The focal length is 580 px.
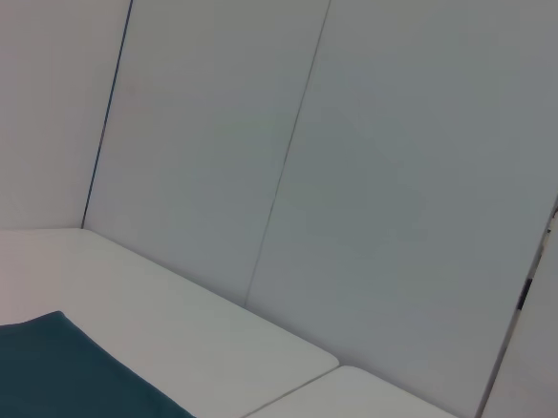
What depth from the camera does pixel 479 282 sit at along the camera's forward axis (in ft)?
2.519

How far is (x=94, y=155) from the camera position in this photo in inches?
42.86

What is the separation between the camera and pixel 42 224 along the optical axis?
3.403 feet

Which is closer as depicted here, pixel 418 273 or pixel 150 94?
pixel 418 273

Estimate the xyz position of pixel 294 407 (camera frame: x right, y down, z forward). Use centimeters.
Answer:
(1.8, 22.9, 67.0)

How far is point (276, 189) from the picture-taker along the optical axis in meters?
0.921

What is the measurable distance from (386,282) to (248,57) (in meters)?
0.416

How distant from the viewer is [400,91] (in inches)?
32.27

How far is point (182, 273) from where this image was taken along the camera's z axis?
3.314 ft

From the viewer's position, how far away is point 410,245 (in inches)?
32.01

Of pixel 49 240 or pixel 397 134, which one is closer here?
pixel 397 134

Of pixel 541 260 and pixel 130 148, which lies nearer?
pixel 541 260

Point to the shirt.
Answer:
(46, 385)

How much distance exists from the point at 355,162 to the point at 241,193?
0.205 m

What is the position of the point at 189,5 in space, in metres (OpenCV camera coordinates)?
(-0.151, -0.345, 0.993)

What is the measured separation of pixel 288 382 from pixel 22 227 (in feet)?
1.841

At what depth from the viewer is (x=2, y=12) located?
2.804 ft

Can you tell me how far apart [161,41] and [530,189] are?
649 mm
